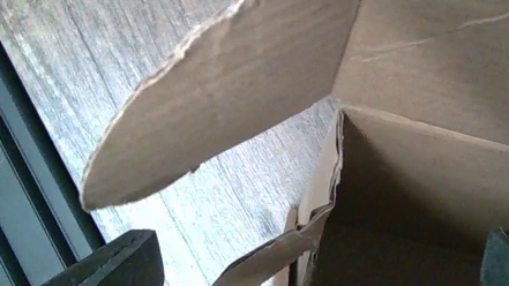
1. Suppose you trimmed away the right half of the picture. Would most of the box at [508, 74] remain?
no
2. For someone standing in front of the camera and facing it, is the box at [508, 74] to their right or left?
left
